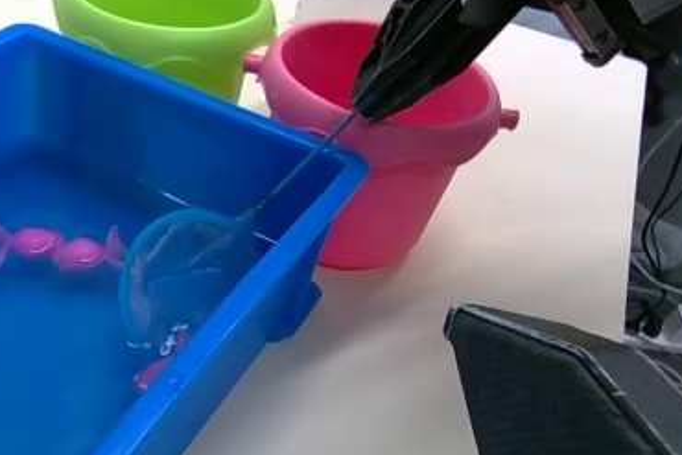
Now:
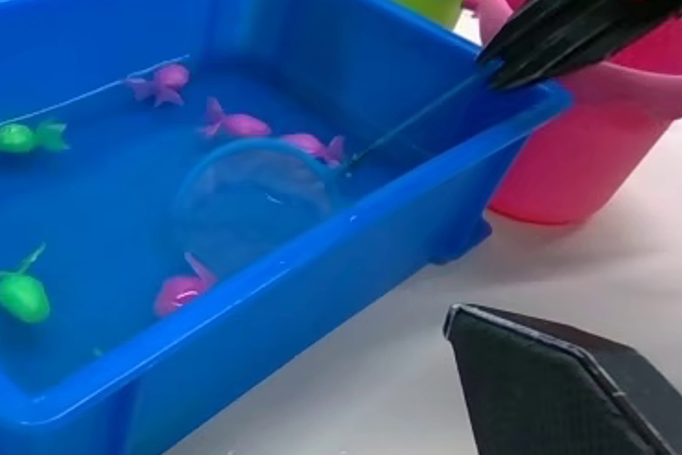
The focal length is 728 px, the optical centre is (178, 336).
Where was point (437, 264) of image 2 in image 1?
[275, 342]
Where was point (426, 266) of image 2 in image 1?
[265, 347]
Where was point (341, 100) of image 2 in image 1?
[145, 182]
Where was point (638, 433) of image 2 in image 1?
on the gripper
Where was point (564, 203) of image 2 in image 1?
[384, 249]
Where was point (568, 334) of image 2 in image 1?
on the gripper
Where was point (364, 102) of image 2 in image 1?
[167, 182]
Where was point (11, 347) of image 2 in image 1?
out of view
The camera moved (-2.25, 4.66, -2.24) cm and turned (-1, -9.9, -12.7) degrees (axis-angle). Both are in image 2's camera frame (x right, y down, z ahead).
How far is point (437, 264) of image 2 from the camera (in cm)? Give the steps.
In image 1: (275, 342)
Lens distortion: small
Without the rotation = (275, 342) rotated by (1, 9.9, 12.7) degrees = (404, 366)
Parallax in y = 366 - 264 = 102 px
Pixels from centre = 366 - 336 = 30 px
Depth = (focal length · move down - pixels from centre · move ahead) / parallax = (728 · 4.66 - 30 · (-2.24)) / 102 = (3392.48 - (-67.2)) / 102 = 3459.68 / 102 = 33.9 cm
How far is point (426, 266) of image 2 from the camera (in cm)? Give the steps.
In image 1: (265, 347)
Lens distortion: small
Without the rotation = (265, 347) rotated by (1, 9.9, 12.7) degrees = (392, 368)
Parallax in y = 368 - 266 = 102 px
Pixels from centre = 368 - 336 = 32 px
Depth = (focal length · move down - pixels from centre · move ahead) / parallax = (728 · 4.66 - 32 · (-2.24)) / 102 = (3392.48 - (-71.68)) / 102 = 3464.16 / 102 = 34.0 cm
